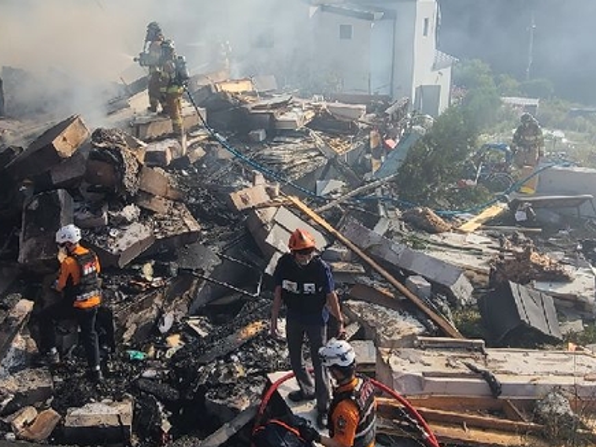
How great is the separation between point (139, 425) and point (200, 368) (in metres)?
0.87

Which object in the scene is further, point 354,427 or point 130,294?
point 130,294

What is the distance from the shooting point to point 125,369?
6.26 m

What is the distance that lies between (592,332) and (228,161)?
5.80 meters

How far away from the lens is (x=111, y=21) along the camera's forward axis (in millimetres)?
17234

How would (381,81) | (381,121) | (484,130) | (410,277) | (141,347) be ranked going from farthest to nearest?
(381,81) → (484,130) → (381,121) → (410,277) → (141,347)

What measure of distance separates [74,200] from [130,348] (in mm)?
2095

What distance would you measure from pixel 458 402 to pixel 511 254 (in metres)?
4.67

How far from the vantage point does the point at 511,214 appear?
42.3ft

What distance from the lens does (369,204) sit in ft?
38.5

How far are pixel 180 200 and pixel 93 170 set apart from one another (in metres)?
1.27

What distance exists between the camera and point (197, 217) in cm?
897

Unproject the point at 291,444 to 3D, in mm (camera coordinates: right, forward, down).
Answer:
(-89, 5456, 1753)

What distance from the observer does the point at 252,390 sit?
6.01 metres

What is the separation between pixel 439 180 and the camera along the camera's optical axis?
13.0 m

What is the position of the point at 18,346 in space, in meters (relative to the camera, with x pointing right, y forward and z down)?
(-2.73, 6.11, 1.17)

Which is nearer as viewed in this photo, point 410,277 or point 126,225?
point 126,225

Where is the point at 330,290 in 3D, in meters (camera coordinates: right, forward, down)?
(0.26, 5.88, 0.56)

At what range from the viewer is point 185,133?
11.3 m

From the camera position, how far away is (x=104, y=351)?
20.6 ft

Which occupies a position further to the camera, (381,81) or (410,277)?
(381,81)

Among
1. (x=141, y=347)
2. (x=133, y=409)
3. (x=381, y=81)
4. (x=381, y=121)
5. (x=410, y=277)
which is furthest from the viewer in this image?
(x=381, y=81)

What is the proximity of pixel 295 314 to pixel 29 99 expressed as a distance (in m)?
8.83
